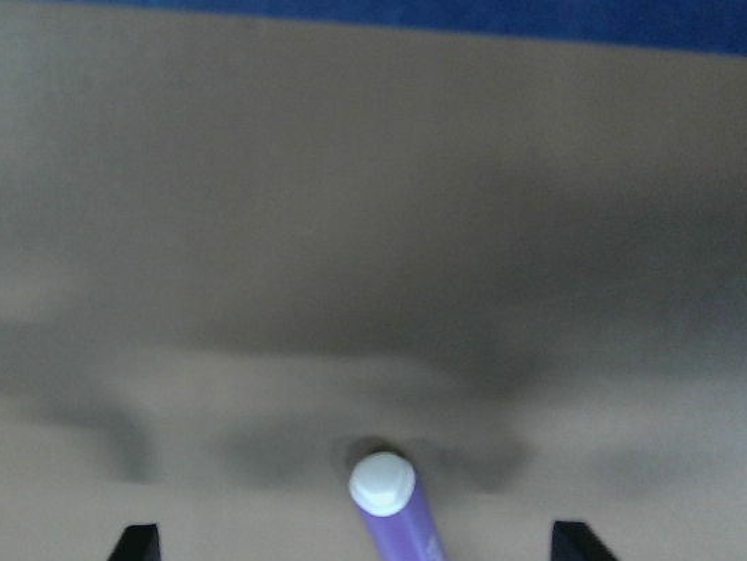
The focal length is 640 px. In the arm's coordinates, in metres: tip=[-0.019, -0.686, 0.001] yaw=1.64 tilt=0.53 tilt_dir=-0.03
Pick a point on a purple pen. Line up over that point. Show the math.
Purple pen: at (385, 491)
Spot straight below the gripper: (358, 515)
Gap right in the picture ≈ 0.006 m
Gap up in the picture ≈ 0.023 m
Picture right, in the arm's axes = (cos(yaw), sin(yaw)) = (cos(1.64), sin(1.64)) = (-0.069, 0.998)
Picture up, in the arm's axes = (-sin(yaw), cos(yaw)) = (-0.998, -0.069)
Move = gap right * picture right + gap up * picture up = 0.006 * (-0.069, 0.998) + 0.023 * (-0.998, -0.069) = (-0.023, 0.004) m
New position = tip + move = (-0.019, -0.686) + (-0.023, 0.004) = (-0.042, -0.682) m
Length of the move = sqrt((-0.023)^2 + 0.004^2) = 0.023 m
Lined up to begin with (within 0.02 m)? 0.023 >= 0.02, so no
